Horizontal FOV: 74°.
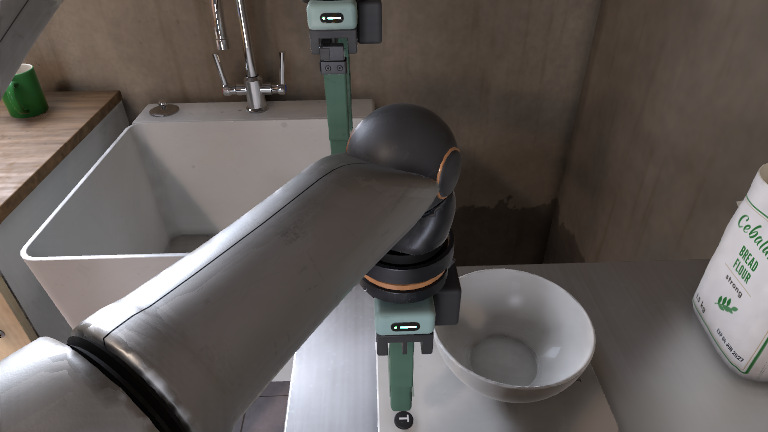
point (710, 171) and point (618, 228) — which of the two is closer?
point (710, 171)

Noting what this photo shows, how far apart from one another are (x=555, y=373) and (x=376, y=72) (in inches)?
36.16

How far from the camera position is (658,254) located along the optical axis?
0.95 meters

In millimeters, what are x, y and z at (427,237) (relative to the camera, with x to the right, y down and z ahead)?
(26, 13, 307)

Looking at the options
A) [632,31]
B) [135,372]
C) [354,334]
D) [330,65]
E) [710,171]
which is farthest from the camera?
[632,31]

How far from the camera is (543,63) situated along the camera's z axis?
123.6cm

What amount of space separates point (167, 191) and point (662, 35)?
3.682ft

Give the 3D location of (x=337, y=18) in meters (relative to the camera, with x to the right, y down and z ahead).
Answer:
(-0.037, -0.158, 0.407)

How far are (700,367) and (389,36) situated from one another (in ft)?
3.04

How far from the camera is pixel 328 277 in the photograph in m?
0.21

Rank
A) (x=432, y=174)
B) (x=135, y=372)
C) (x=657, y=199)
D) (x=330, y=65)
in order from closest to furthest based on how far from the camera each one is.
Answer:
(x=135, y=372) → (x=432, y=174) → (x=330, y=65) → (x=657, y=199)

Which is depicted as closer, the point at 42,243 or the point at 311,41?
the point at 311,41

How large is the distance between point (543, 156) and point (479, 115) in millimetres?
225

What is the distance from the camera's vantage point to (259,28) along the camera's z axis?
1.17m

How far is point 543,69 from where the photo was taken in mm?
1245

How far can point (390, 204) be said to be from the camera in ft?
0.81

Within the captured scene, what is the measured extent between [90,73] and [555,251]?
51.58 inches

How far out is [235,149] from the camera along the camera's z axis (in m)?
1.20

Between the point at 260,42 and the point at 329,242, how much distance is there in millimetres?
1085

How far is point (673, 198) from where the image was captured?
0.90 meters

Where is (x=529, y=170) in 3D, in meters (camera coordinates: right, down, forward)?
(0.402, -0.126, 1.410)

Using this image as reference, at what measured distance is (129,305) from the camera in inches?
6.82

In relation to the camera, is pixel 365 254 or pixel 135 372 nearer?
pixel 135 372
